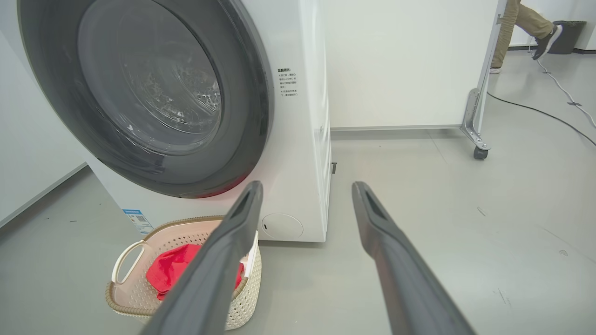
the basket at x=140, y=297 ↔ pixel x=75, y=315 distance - 0.253 m
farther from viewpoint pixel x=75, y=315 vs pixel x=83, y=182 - Pixel x=83, y=182
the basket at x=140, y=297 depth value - 0.475 m
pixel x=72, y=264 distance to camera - 0.682 m
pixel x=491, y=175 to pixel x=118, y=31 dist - 1.122 m
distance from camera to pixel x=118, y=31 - 0.408 m
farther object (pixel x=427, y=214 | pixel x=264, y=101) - Pixel x=427, y=214
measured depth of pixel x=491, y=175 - 0.789 m
